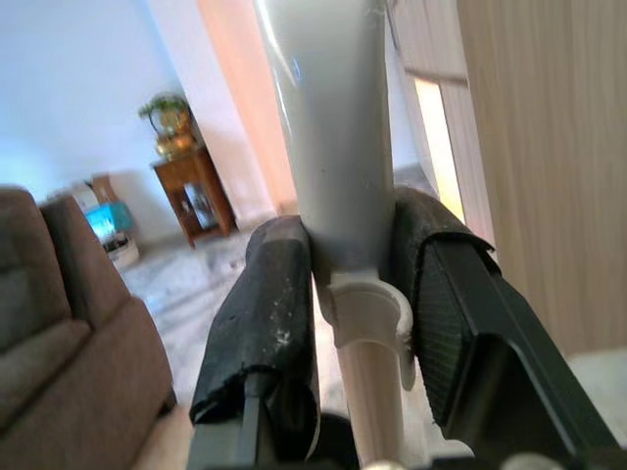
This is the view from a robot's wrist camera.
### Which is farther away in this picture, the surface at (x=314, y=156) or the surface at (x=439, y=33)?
That's the surface at (x=439, y=33).

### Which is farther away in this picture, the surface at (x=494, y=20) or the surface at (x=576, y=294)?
That's the surface at (x=576, y=294).

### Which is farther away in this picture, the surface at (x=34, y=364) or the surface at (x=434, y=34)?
That's the surface at (x=434, y=34).

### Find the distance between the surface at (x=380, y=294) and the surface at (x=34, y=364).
Approximately 1.137 meters.

